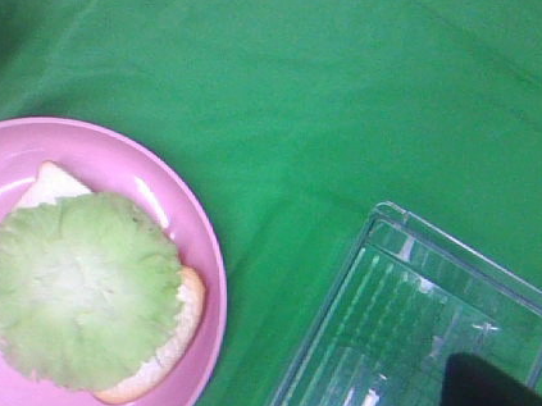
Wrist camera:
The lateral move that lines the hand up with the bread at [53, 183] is 8.9 cm to the left.
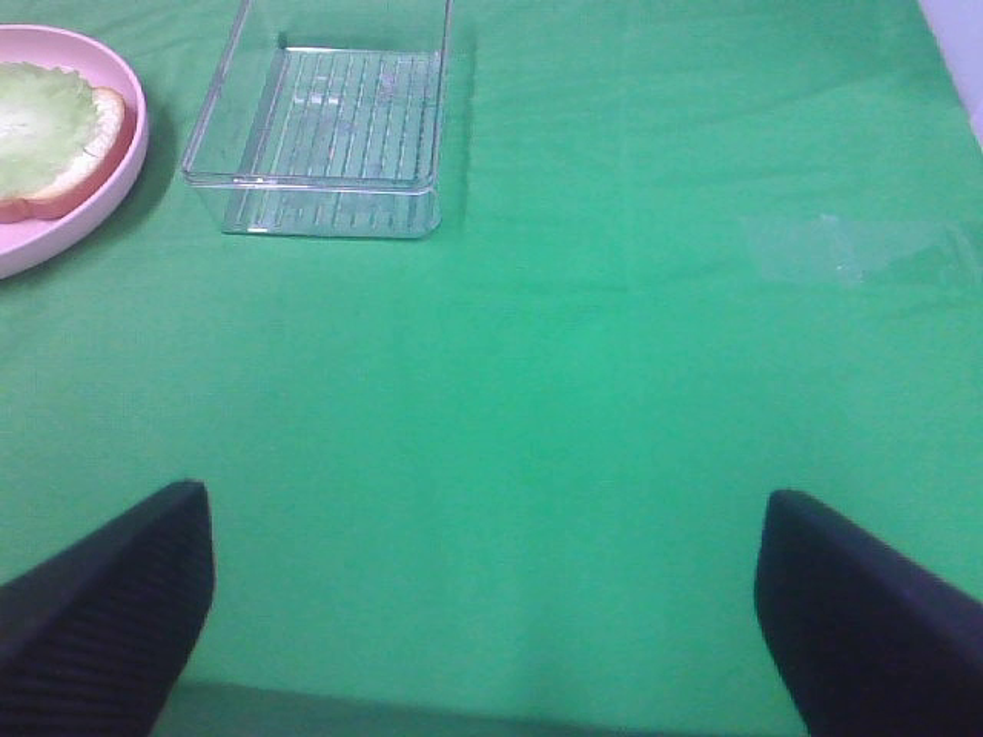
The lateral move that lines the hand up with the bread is 21.7 cm to the left.
